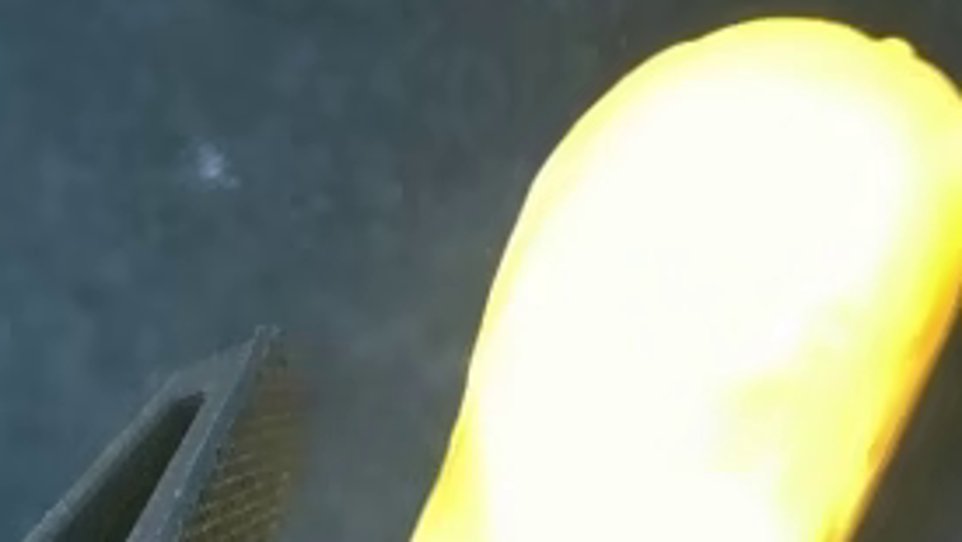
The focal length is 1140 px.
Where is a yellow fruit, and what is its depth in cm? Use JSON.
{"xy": [680, 414], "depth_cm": 13.4}
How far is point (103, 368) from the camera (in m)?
0.18
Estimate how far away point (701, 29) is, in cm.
16.3
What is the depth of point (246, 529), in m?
0.12
